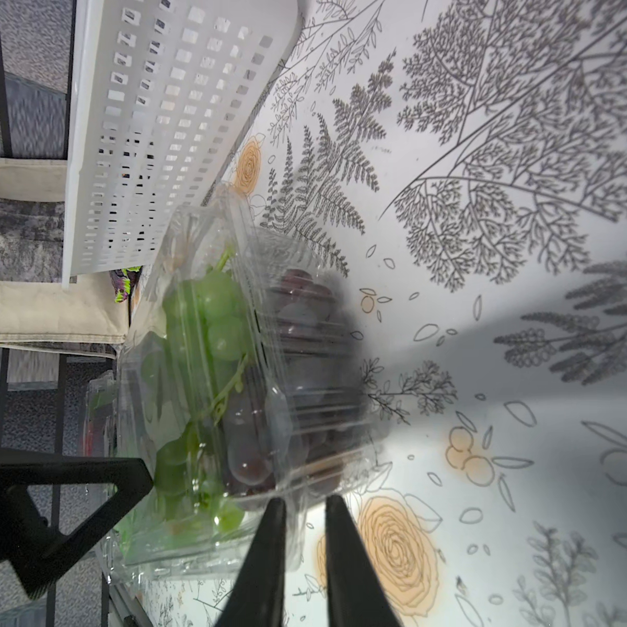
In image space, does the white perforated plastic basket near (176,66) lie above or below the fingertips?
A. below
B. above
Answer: B
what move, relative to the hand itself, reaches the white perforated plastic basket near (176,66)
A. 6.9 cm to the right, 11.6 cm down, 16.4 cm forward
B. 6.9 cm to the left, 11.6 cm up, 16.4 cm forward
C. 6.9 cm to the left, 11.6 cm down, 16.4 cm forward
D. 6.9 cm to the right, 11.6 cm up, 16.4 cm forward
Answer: B
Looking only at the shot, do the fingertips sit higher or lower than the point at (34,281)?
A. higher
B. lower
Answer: B
